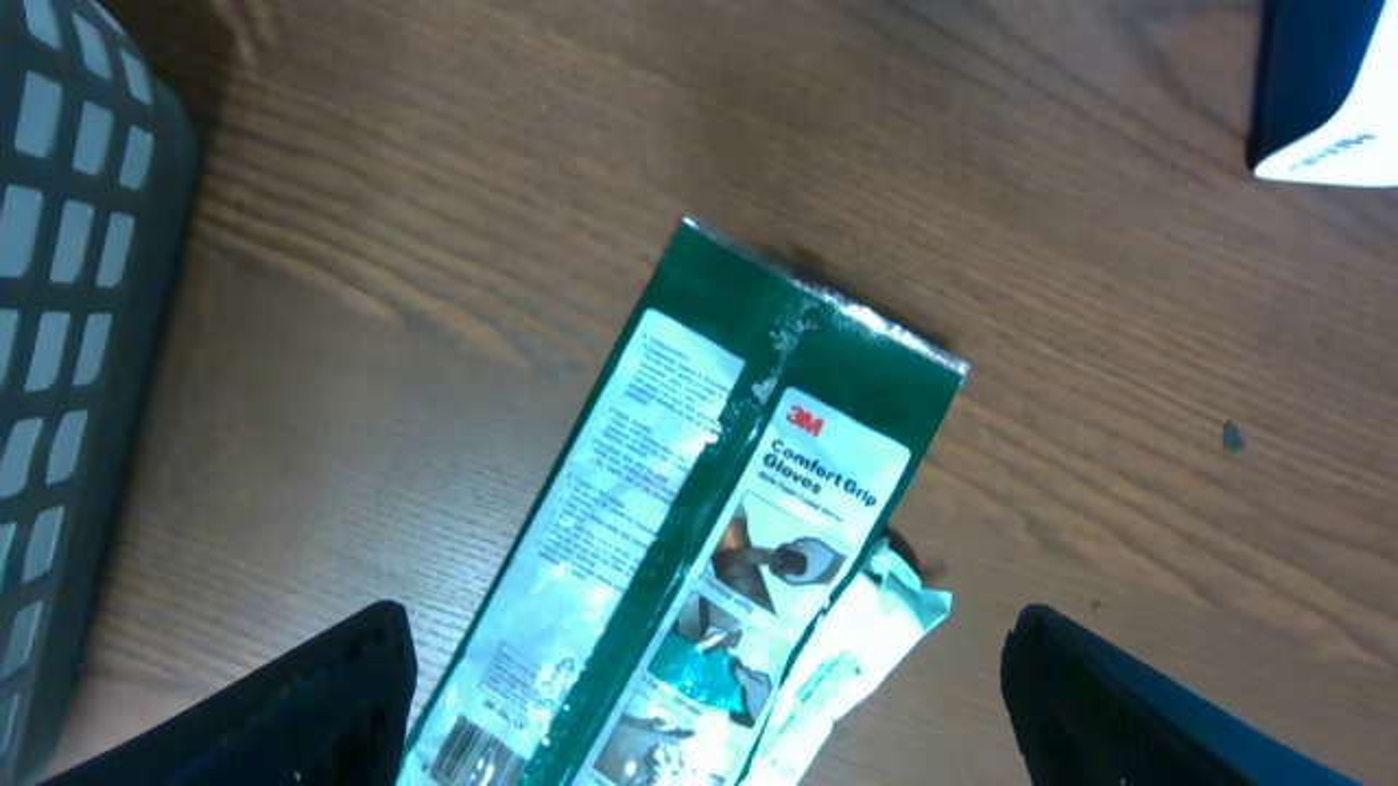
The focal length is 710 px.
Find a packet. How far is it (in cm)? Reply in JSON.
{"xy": [769, 400], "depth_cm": 29.9}
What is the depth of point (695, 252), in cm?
31.3
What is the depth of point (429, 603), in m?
0.32
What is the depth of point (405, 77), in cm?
30.6
